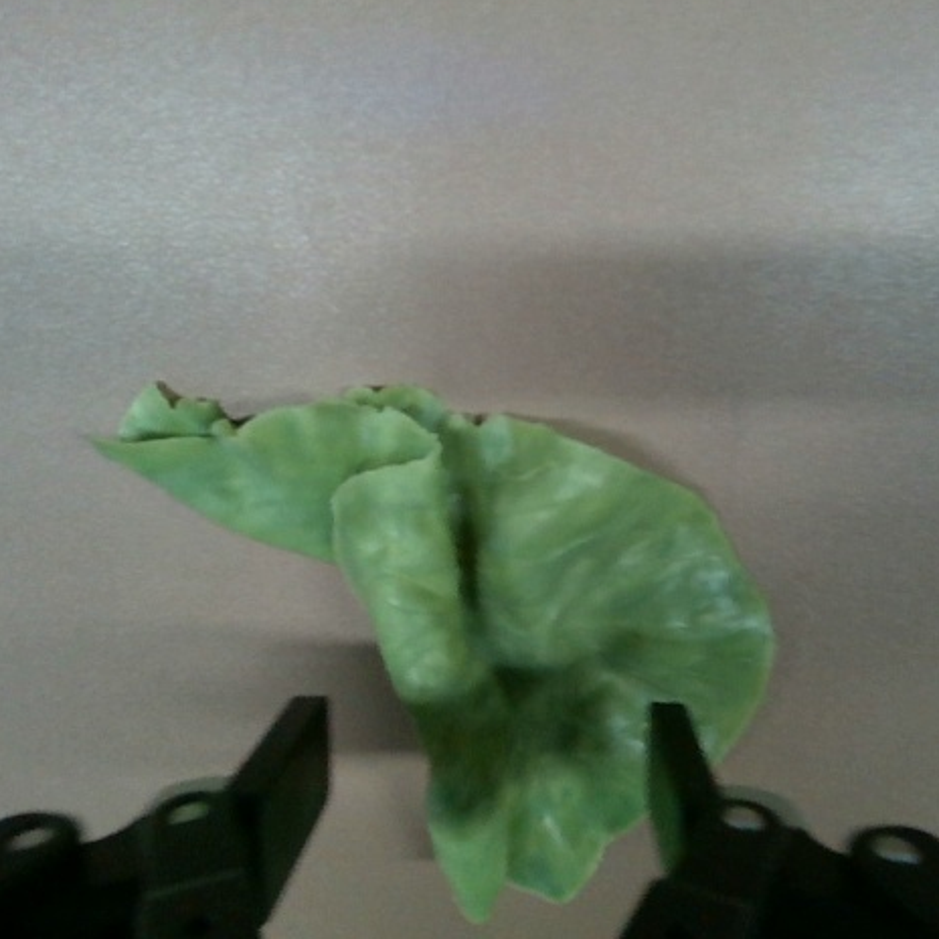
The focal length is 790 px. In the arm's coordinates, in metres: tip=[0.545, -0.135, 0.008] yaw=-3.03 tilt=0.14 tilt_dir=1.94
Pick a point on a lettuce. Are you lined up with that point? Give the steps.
Lettuce: pixel (510, 598)
Where the gripper would land: (487, 758)
Offset right in the picture ≈ 0.006 m
Offset up in the picture ≈ 0.035 m
Picture right, in the arm's axes = (cos(yaw), sin(yaw)) = (cos(-3.03), sin(-3.03)) = (-0.994, -0.111)
Picture up, in the arm's axes = (-sin(yaw), cos(yaw)) = (0.111, -0.994)
Move = offset right × picture right + offset up × picture up = 0.006 × (-0.994, -0.111) + 0.035 × (0.111, -0.994) = (-0.002, -0.035) m
Goal = tip + move = (0.545, -0.135) + (-0.002, -0.035) = (0.543, -0.170) m
Distance to move = √((-0.002)² + (-0.035)²) = 0.035 m
Lined up (within 0.02 m)? 0.035 ≥ 0.02, so no
